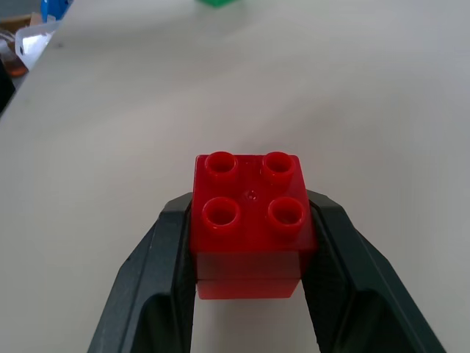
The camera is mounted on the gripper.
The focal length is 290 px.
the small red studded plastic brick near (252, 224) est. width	3cm
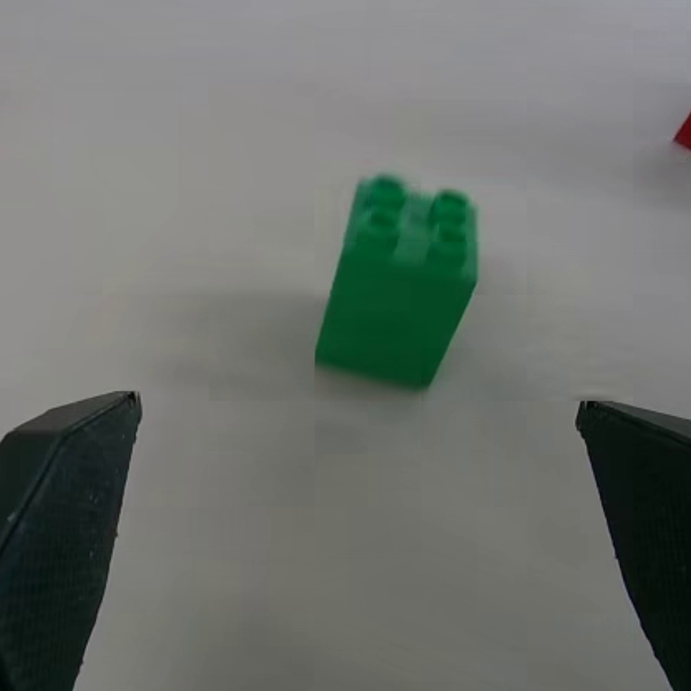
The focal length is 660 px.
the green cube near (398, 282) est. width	3cm
